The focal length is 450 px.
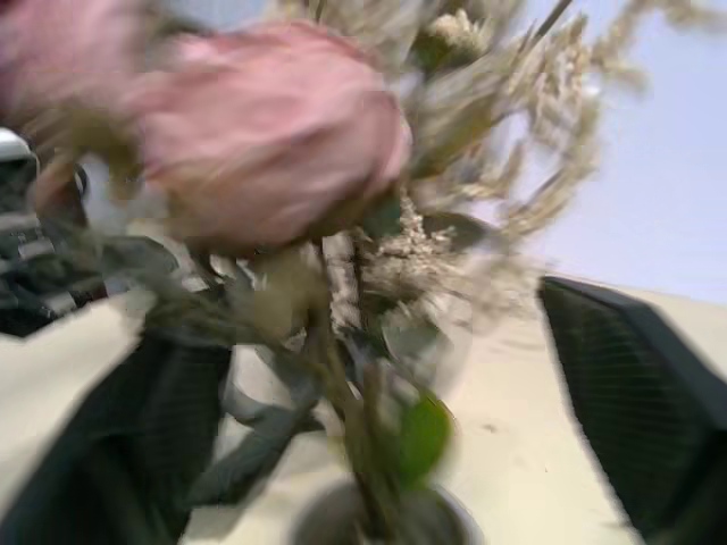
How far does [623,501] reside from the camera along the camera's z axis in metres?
0.071

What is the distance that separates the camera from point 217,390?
0.264 feet

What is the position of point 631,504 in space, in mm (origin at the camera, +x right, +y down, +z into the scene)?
(43, 37, 70)

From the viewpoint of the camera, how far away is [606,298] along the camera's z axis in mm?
79

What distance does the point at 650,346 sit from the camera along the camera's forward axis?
6.7 centimetres

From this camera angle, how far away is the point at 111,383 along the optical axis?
67 millimetres

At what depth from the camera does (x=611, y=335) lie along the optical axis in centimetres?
7.3

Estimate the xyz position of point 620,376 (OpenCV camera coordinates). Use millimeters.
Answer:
(42, 17, 70)

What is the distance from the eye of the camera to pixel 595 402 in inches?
3.01

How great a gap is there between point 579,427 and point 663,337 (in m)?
0.024

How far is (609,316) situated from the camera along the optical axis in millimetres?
74

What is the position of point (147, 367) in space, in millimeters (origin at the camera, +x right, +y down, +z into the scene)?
(-32, 15, 68)

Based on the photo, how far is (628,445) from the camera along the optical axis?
0.226 ft
